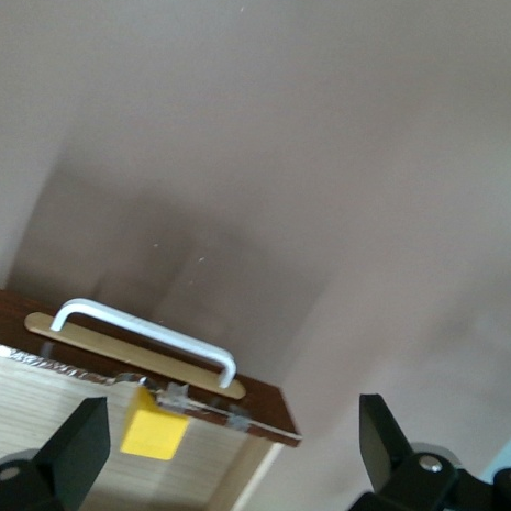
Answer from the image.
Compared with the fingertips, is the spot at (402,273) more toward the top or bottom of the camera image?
top
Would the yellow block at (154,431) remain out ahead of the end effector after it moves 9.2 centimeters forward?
yes
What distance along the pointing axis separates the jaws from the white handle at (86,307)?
approximately 7.3 inches
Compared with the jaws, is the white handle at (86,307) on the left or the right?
left
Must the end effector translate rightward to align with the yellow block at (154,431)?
no
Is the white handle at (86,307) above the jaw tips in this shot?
yes
